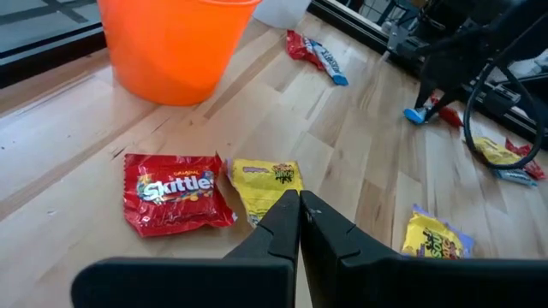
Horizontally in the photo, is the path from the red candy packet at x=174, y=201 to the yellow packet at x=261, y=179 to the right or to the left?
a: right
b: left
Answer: a
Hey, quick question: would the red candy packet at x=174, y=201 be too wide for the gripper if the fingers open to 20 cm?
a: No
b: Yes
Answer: a
